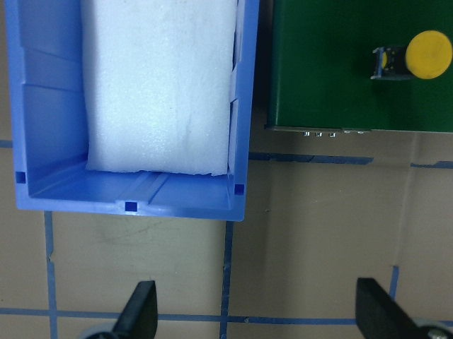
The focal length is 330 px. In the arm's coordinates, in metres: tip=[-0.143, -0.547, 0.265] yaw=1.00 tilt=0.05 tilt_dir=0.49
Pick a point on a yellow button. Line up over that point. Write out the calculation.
Yellow button: at (429, 51)
Going straight down, the gripper lands at: (237, 214)
Gap right in the picture ≈ 0.164 m
Gap up in the picture ≈ 0.139 m
Picture right, in the arm's axes = (cos(yaw), sin(yaw)) = (cos(1.00), sin(1.00)) = (0.540, 0.841)
Picture up, in the arm's axes = (-sin(yaw), cos(yaw)) = (-0.841, 0.540)
Move = gap right * picture right + gap up * picture up = 0.164 * (0.540, 0.841) + 0.139 * (-0.841, 0.540) = (-0.028, 0.213) m
Goal = tip + move = (-0.143, -0.547) + (-0.028, 0.213) = (-0.171, -0.334) m
Distance to move = sqrt((-0.028)^2 + 0.213^2) = 0.215 m
Lined up before moving (within 0.02 m)? 0.215 >= 0.02, so no
